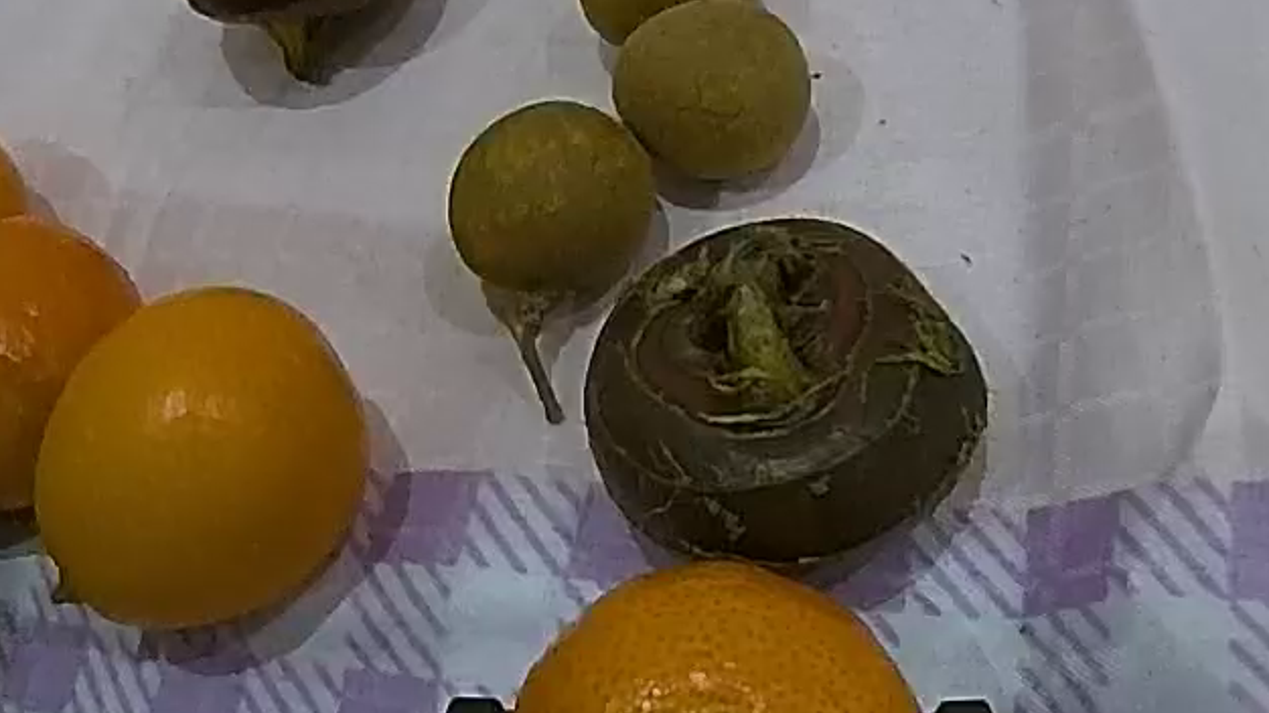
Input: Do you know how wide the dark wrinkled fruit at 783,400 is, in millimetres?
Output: 40 millimetres or so.
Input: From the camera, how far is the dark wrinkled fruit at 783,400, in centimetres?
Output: Looks like 12 centimetres.
